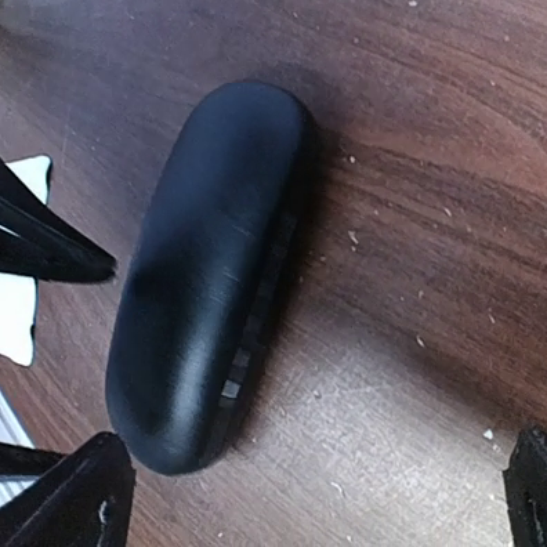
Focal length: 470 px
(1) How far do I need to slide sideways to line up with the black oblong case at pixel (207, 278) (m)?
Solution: For the black oblong case at pixel (207, 278): 0.037 m left.
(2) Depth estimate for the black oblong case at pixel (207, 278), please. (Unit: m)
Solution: 0.156 m, roughly.
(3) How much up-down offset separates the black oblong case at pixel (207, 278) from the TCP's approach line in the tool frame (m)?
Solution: You need 0.004 m up.
